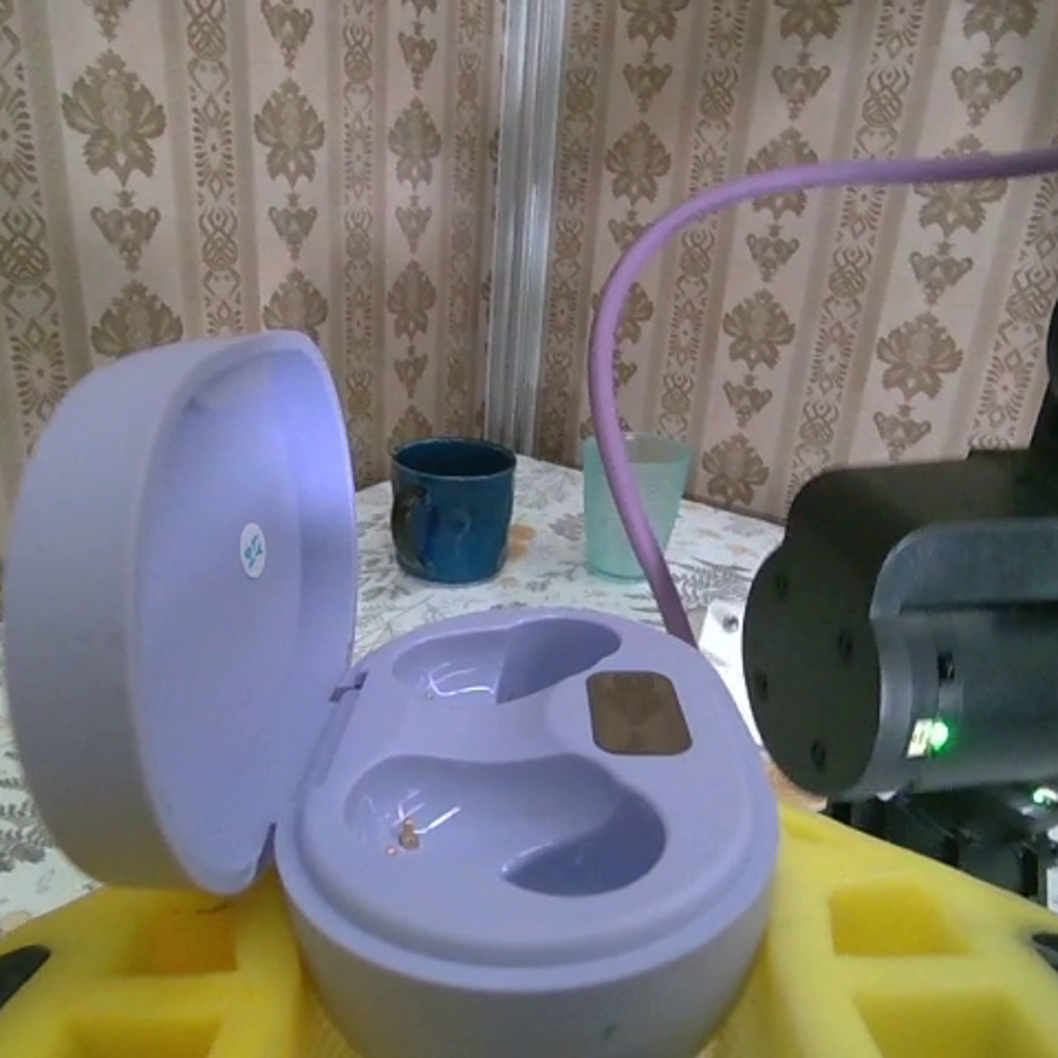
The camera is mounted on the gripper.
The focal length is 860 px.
Using the wrist camera's axes, express the position of the mug at pixel (x=452, y=508) relative to the charging case at pixel (x=472, y=838) as left/right, up/down and forward/back distances. In centimeters, please. No need to be exact.
Answer: left 4, up 4 and forward 52
Is the mug skinnier than 4.6 cm? (Y/N)
Answer: N
